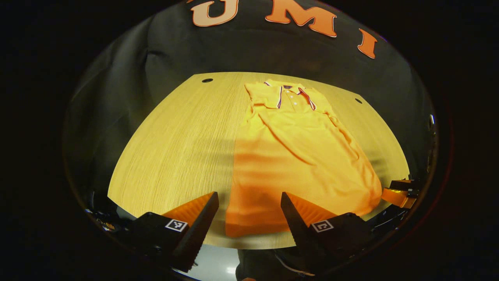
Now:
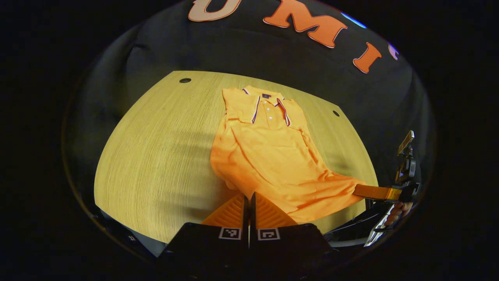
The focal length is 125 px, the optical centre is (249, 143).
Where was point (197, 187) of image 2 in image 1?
[224, 168]
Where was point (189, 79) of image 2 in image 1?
[211, 79]
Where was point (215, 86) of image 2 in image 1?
[237, 83]
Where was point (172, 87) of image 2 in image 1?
[196, 86]
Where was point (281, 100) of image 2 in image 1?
[303, 89]
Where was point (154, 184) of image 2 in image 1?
[176, 168]
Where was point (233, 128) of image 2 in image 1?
[259, 113]
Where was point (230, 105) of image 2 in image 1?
[254, 94]
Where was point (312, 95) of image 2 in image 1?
[332, 85]
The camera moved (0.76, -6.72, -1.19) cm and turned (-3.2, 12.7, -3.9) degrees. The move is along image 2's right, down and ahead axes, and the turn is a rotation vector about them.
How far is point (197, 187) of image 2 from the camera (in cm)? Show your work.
Same point in image 1: (224, 168)
Lens distortion: too large to triangulate
Estimated depth ≈ 23.1 cm
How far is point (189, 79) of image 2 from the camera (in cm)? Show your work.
Same point in image 1: (211, 79)
Lens distortion: too large to triangulate
Estimated depth ≈ 47.2 cm
